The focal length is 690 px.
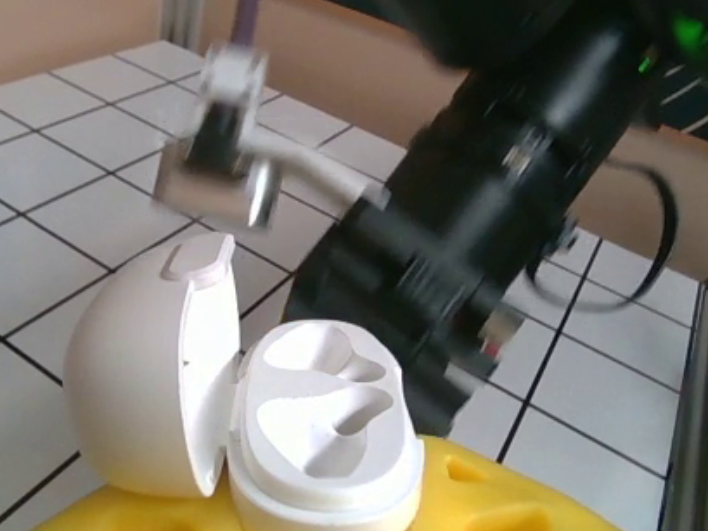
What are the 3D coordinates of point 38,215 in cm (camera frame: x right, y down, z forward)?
(-25.4, -4.0, 53.1)

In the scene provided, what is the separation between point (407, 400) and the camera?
0.655 ft

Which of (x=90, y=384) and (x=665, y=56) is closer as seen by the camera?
(x=90, y=384)

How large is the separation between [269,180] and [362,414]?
15.4 centimetres

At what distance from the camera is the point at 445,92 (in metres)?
0.805

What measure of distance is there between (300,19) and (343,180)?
690mm

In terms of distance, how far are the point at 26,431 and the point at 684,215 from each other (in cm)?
66.7

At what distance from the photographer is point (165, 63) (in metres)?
0.825

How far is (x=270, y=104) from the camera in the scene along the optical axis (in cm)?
79.8

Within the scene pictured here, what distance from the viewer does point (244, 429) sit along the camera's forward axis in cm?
7.0

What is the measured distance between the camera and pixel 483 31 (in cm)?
20.5

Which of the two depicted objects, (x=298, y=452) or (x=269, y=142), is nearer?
(x=298, y=452)

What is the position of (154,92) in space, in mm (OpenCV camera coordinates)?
(-226, -196, 753)

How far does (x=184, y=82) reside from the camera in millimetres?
795

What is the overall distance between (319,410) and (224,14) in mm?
915

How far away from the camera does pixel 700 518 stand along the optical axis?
45.9cm

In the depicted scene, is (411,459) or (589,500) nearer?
(411,459)

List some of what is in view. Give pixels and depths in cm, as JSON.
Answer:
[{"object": "white charging case", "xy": [324, 455], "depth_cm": 7.2}]
